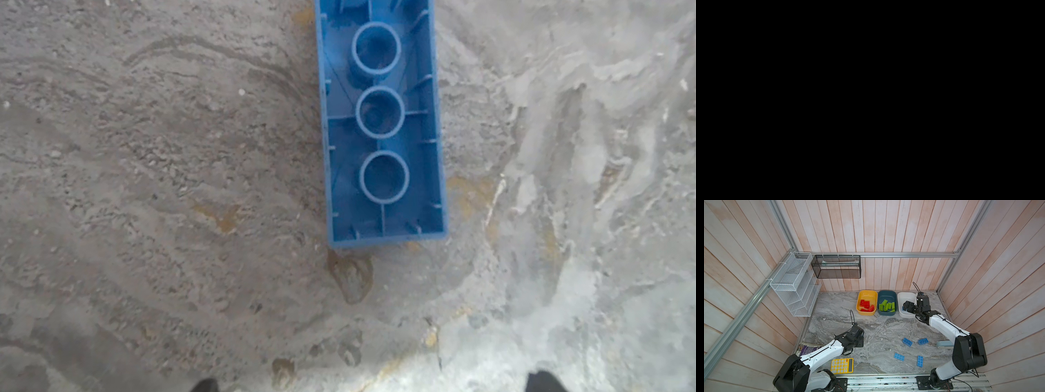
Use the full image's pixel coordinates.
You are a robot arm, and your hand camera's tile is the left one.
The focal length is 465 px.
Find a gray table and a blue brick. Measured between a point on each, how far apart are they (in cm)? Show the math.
Gray table: pixel (11, 70), depth ≈ 13.2 cm
Blue brick: pixel (381, 115), depth ≈ 12.7 cm
Difference across the image ≈ 10.5 cm
Depth difference = 13.2 - 12.7 = 0.5 cm
Distance = sqrt(difference across the image^2 + depth difference^2) = sqrt(10.5^2 + 0.5^2) = 10.5 cm
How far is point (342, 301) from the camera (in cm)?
14.0
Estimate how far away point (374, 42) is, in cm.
12.7
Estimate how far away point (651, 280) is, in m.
0.152
